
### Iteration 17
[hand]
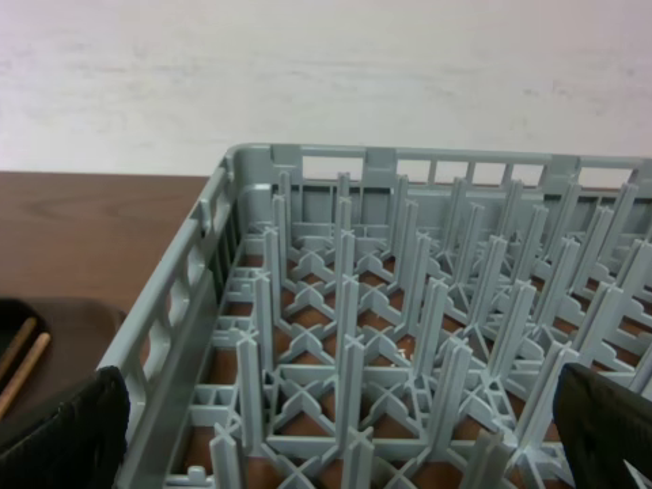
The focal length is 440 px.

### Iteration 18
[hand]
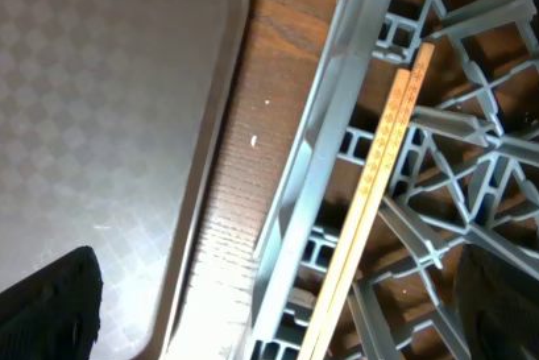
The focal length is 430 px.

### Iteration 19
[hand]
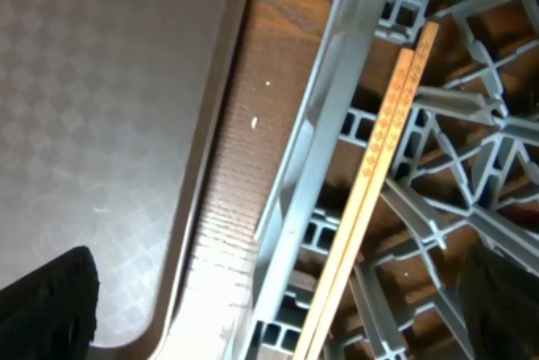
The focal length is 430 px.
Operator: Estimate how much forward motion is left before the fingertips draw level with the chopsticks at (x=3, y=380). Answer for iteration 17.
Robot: 15.8 centimeters.
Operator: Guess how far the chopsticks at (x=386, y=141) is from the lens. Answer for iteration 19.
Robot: 23.3 centimeters.
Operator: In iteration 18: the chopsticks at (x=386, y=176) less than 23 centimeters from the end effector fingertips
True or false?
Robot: True.
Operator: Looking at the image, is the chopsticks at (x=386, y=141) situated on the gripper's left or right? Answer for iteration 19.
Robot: Right.
